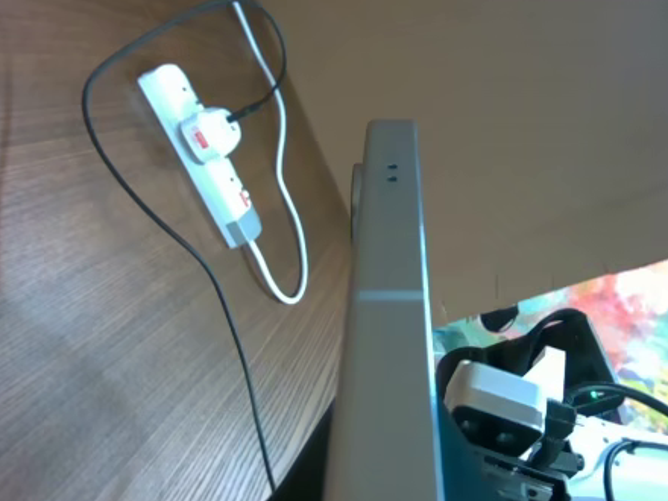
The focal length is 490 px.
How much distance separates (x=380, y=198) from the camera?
0.349 feet

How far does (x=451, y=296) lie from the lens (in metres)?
0.99

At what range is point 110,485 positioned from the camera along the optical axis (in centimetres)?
35.3

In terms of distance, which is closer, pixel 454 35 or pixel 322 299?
pixel 322 299

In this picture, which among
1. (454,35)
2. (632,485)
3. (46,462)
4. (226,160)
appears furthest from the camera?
(454,35)

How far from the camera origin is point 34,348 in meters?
0.34

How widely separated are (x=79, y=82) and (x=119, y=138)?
54 millimetres

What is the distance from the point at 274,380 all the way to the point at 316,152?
47.3 centimetres

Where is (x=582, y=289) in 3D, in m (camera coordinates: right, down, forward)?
(1.215, 0.190, 2.295)

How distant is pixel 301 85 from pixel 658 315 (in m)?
2.18

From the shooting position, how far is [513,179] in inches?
34.13

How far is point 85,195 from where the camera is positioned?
41.2cm

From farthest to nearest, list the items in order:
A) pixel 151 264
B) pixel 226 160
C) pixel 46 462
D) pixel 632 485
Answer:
pixel 226 160 > pixel 151 264 > pixel 632 485 > pixel 46 462

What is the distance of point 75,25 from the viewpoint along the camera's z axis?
1.504 ft

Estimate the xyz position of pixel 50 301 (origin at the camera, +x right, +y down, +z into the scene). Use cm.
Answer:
(-19.2, 3.5, 35.7)

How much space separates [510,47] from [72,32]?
2.082 feet

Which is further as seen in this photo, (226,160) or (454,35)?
(454,35)

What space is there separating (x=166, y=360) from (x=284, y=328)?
0.677ft

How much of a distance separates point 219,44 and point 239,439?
1.698 ft

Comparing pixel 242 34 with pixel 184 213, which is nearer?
pixel 184 213

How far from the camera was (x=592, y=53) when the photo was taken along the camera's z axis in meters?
0.75

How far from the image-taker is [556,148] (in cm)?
82.6

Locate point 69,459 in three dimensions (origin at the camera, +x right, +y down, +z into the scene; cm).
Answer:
(-16.9, 13.4, 33.5)
